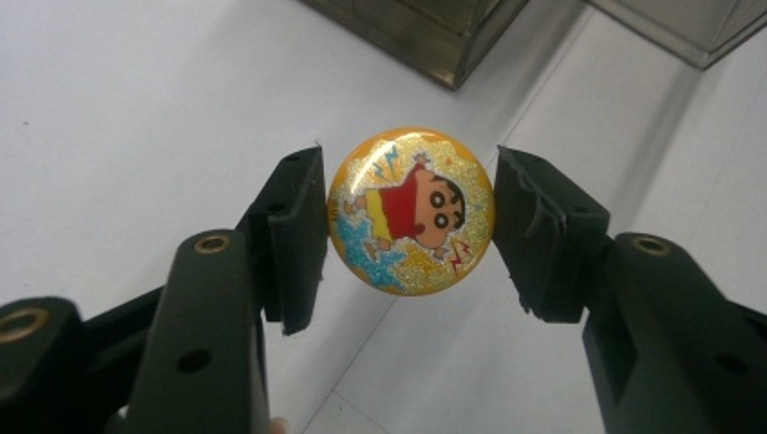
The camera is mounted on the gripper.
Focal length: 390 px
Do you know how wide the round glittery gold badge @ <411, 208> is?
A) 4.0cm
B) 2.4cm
A)
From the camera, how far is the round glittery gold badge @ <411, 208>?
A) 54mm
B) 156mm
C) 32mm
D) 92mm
D)
